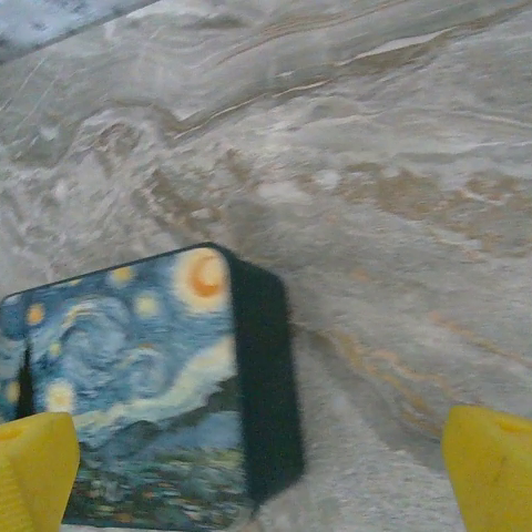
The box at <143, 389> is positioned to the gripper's left.
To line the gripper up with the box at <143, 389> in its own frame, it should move 56 millimetres to the left and 75 millimetres down.
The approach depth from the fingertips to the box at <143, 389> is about 95 millimetres.
